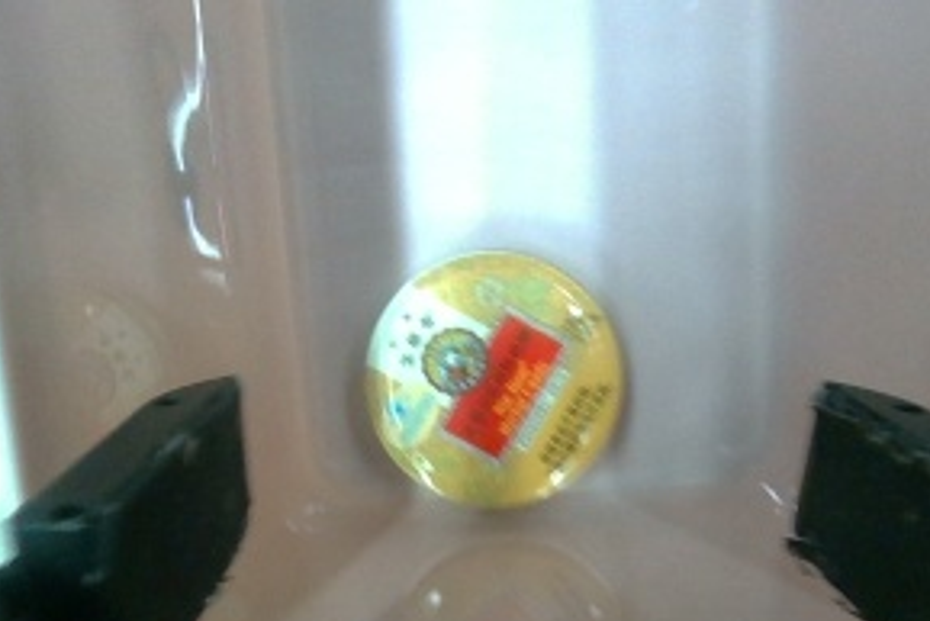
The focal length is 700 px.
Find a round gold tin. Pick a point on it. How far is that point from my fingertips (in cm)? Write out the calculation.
Where the fingertips would meet: at (507, 426), depth ≈ 11.2 cm
Round gold tin: at (497, 381), depth ≈ 18.9 cm
Forward = object depth − fingertip depth = 18.9 − 11.2 = 7.7 cm
Right of the fingertips ≈ 0.3 cm
Down from the fingertips ≈ -0.8 cm
Total distance = √(forward² + right² + down²) = √(7.7² + 0.3² + (-0.8)²) = 7.7 cm
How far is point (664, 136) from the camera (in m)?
0.199
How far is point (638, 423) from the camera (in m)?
0.214
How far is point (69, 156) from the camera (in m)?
0.206
